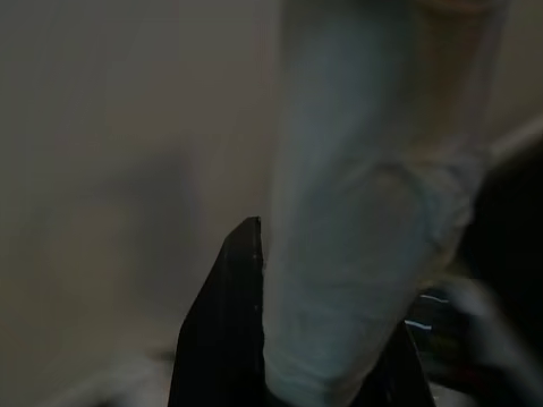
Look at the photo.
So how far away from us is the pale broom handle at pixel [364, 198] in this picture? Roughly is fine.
0.06 meters
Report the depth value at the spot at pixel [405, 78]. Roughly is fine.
0.05 meters
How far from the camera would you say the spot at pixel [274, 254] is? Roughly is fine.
0.06 meters
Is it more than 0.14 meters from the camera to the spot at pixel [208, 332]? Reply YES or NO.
NO
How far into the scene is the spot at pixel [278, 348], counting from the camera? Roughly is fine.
0.07 meters
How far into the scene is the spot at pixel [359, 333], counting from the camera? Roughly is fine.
0.06 meters
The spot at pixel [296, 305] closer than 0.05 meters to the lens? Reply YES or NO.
NO
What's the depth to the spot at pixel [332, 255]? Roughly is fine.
0.06 meters
